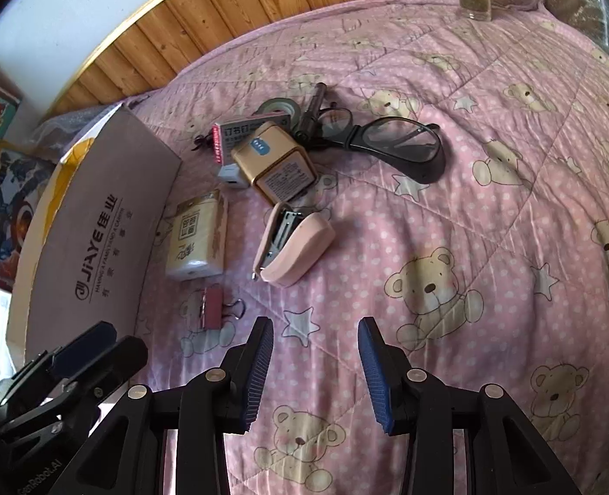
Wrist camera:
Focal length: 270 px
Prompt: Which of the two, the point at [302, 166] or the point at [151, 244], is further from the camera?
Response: The point at [151, 244].

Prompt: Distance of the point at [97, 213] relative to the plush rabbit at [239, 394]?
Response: No plush rabbit in view.

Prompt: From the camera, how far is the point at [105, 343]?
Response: 13.7 centimetres.

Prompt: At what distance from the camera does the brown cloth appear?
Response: Not found.

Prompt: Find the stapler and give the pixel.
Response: [292, 249]

